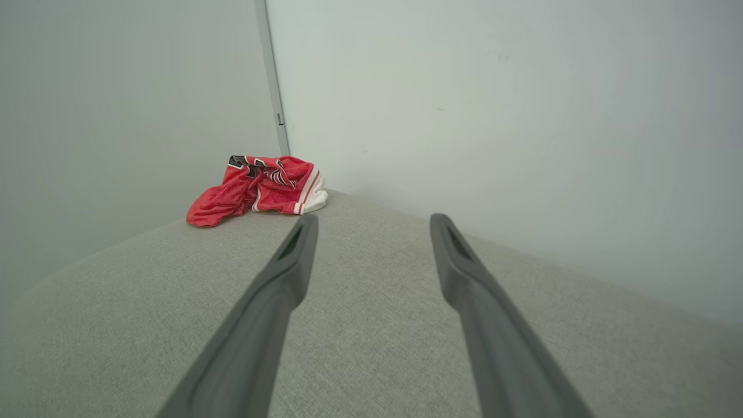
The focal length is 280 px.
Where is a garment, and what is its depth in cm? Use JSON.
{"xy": [267, 183], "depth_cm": 50.5}
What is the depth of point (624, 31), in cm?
36.2
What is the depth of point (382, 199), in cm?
74.6
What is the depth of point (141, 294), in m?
0.319
